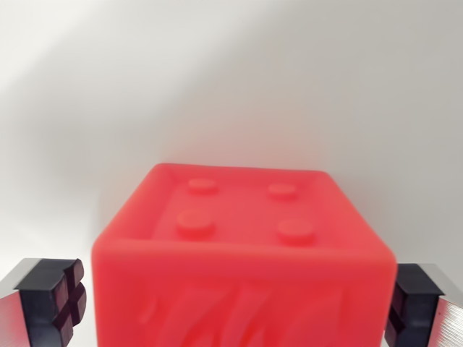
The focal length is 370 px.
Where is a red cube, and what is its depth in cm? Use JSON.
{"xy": [218, 256], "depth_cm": 6.6}
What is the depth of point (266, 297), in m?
0.07
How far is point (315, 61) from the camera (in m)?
0.10
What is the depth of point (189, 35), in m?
0.10
